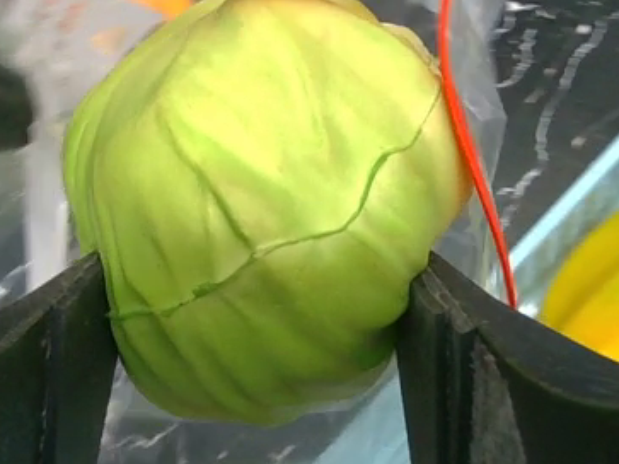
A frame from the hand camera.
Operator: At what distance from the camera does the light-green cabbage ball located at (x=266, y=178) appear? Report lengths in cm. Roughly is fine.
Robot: 11cm
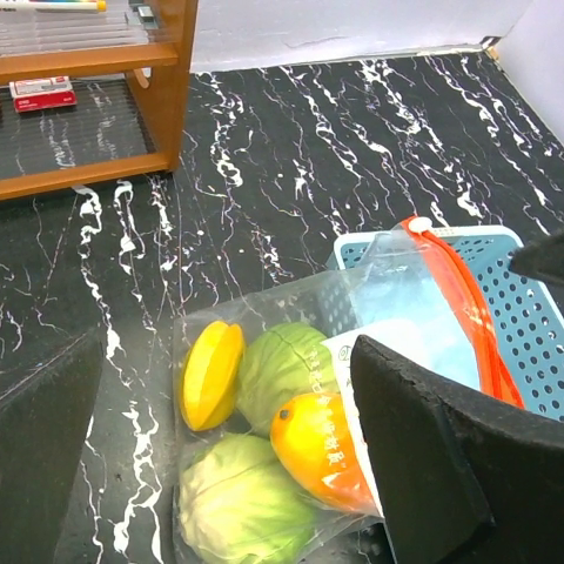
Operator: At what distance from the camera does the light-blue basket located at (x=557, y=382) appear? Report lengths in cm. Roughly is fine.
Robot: 43cm
